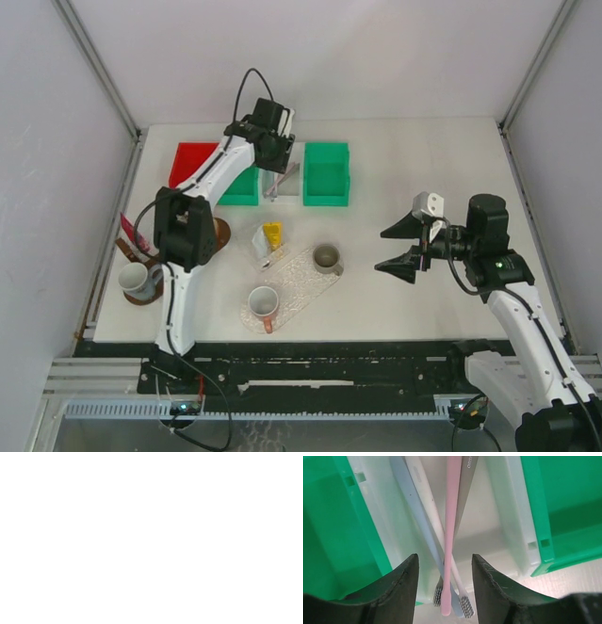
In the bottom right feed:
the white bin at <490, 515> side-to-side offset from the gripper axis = Right by 5.1 centimeters
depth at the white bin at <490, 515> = 22.3 centimeters
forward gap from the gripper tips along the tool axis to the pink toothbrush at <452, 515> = 5.5 centimeters
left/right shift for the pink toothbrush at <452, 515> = Right by 0.7 centimeters
